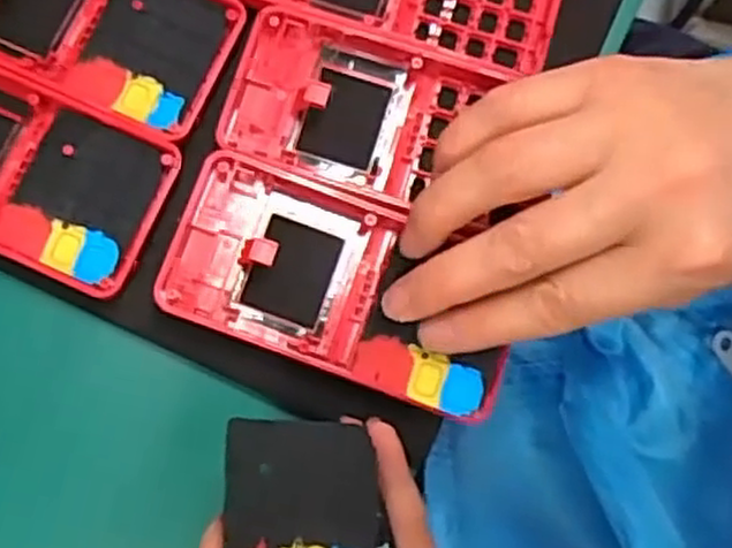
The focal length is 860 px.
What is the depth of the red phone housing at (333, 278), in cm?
30.3
